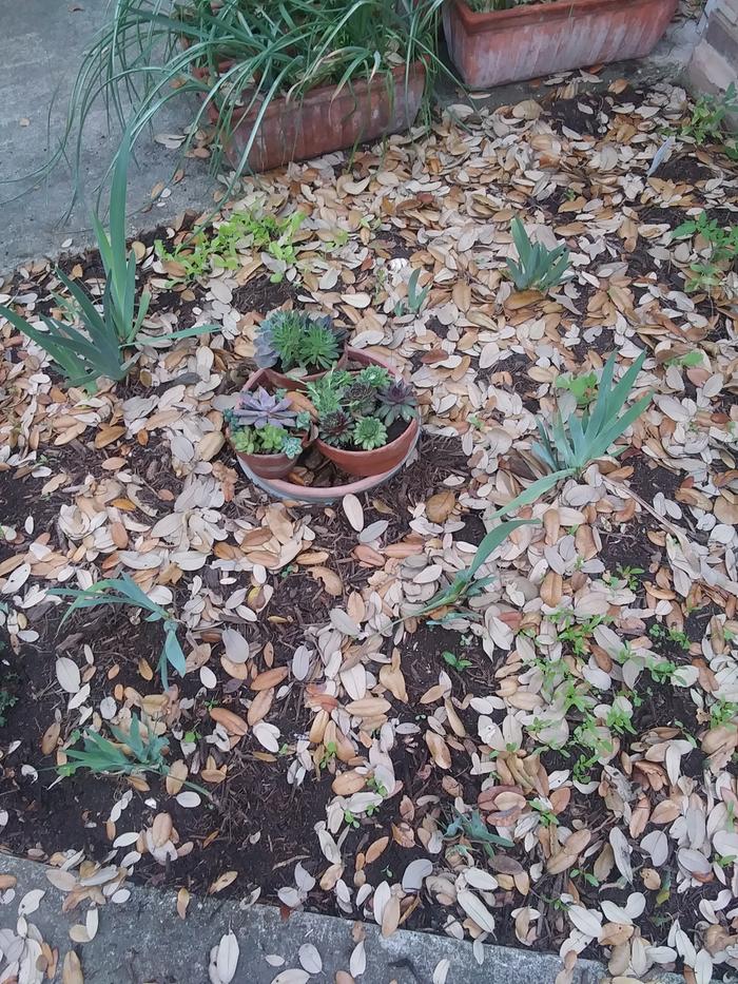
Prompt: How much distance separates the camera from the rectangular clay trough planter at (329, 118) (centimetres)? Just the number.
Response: 194.1

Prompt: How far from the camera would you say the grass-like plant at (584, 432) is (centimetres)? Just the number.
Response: 148.9

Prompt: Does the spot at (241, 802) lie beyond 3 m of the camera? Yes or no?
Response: no

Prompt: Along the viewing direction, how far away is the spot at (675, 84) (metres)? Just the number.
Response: 2.078

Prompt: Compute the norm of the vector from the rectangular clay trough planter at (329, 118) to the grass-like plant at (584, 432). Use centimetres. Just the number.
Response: 91.2

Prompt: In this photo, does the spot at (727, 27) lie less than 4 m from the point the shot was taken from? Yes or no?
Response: yes

